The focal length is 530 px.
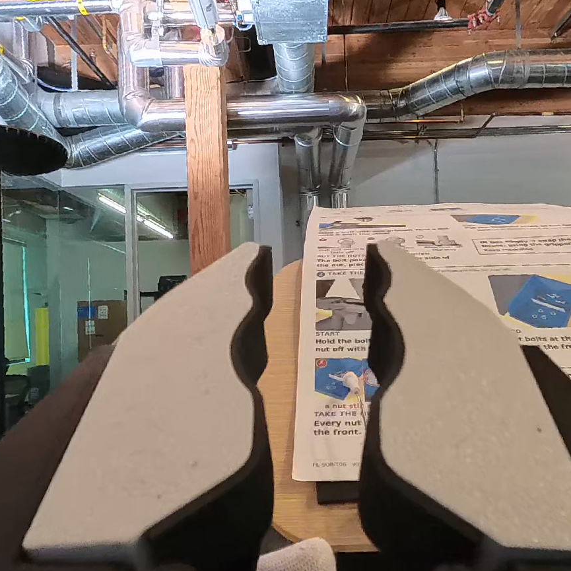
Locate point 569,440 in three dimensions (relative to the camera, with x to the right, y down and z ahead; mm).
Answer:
(41, 22, 72)

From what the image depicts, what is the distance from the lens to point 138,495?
0.07m

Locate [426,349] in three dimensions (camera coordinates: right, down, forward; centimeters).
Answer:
(2.5, 1.1, 9.0)

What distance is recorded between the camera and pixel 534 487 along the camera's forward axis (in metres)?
0.07

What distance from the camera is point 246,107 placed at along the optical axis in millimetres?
2917

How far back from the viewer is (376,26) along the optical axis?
108.51 inches

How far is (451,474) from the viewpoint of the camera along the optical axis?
0.225ft

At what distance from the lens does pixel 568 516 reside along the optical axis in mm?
63

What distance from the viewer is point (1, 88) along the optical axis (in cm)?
282.3

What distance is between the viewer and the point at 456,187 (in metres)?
4.57

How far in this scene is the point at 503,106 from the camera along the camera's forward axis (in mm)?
4574

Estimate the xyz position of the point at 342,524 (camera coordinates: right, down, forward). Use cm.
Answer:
(3.2, 12.5, 27.5)
